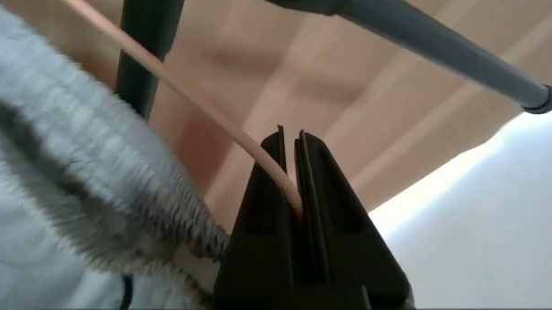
> Which of the surface at (x=451, y=16) and the surface at (x=507, y=142) is at the greater distance from the camera?
surface at (x=507, y=142)
> Let me check the distance from the surface at (x=194, y=56) to the surface at (x=451, y=16). (in centimeters) Leave out the unit.
37.9
> Given 20 cm, is the surface at (x=194, y=56) nearer the camera than that? Reply YES or NO.
NO
> Not the pixel distance, the real one: how far is the surface at (x=507, y=142) from the surface at (x=533, y=151) (centimeters)? Leave out the unit.
5.3
> Let me know how far beyond the surface at (x=192, y=24) the surface at (x=533, y=151) sits along the viewing direction. (in centimeters) Leave out the unit.
30.3
> farther from camera: the surface at (x=272, y=104) than the surface at (x=356, y=159)? Reply YES or NO.
NO
